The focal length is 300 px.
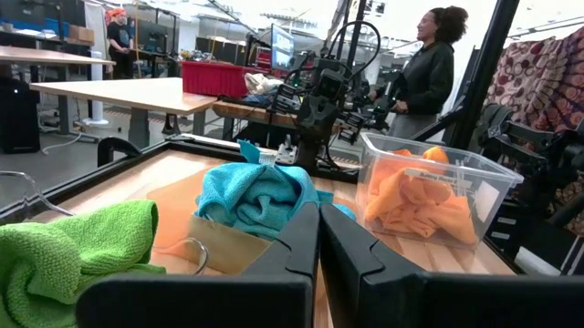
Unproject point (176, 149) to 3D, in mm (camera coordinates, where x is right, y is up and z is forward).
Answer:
(-310, 44, 780)

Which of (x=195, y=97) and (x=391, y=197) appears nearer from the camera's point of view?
(x=391, y=197)

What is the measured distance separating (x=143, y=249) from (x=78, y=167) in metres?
2.989

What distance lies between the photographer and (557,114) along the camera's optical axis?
87.42 inches

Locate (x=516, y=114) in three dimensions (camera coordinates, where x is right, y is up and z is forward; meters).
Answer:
(2.068, 0.485, 2.721)

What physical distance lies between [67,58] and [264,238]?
10.970 feet

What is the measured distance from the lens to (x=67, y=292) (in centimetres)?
16.8

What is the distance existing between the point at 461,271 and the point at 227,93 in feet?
6.081

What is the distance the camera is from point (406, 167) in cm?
49.0

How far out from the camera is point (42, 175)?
7.631 feet

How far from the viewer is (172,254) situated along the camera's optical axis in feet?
1.224

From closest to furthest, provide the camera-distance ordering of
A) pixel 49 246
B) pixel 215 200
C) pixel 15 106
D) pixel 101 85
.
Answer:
pixel 49 246 → pixel 215 200 → pixel 101 85 → pixel 15 106

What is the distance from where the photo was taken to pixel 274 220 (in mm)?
346

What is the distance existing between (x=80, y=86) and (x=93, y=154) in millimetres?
1662

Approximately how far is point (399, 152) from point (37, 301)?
1.895 ft

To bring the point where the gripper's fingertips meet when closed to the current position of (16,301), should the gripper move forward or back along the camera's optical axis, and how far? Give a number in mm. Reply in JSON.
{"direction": "forward", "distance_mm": 54}

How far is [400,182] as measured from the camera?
0.501 metres

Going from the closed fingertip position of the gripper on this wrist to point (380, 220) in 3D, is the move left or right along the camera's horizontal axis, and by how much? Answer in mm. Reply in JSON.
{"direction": "right", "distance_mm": 146}

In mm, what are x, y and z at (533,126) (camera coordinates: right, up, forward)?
(1969, 331, 2402)

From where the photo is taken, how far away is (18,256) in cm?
16.0

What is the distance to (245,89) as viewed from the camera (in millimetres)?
2023

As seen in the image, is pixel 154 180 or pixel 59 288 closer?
pixel 59 288

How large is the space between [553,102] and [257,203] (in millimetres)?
2873

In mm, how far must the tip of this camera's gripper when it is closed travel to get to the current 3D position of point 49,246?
157

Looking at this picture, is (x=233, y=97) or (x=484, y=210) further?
(x=233, y=97)

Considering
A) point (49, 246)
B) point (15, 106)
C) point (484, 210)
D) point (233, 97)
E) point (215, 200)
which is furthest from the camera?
point (15, 106)

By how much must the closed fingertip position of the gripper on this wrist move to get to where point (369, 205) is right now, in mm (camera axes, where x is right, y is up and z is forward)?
(127, -52, 428)
